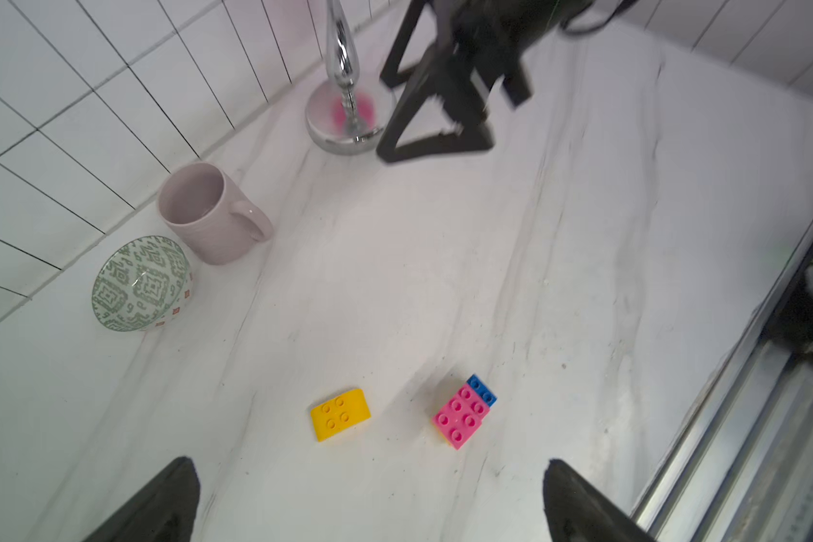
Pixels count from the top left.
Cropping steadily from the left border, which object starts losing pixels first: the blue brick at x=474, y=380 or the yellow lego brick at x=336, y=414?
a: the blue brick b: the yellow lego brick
b

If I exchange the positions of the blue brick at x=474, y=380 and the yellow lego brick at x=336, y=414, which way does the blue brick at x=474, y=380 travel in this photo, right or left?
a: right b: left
b

